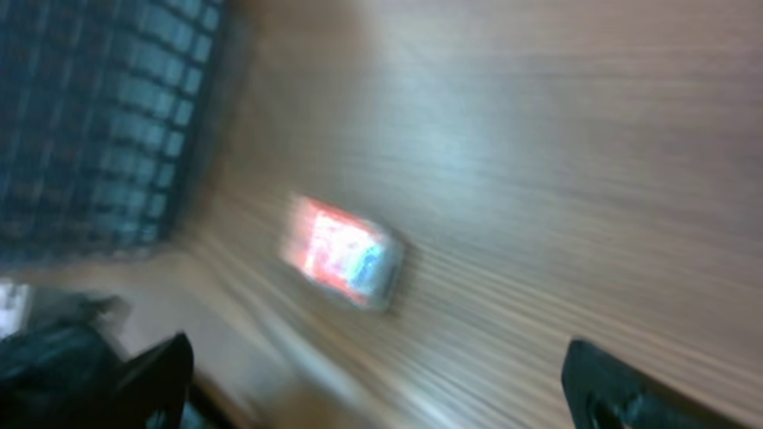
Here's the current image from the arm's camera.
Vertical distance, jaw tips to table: 15.3 cm
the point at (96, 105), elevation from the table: 13.2 cm
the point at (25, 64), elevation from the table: 18.5 cm
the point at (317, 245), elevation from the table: 3.0 cm
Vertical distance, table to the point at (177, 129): 5.5 cm
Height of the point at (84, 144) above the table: 13.4 cm
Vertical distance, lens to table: 23.0 cm
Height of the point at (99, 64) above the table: 13.8 cm
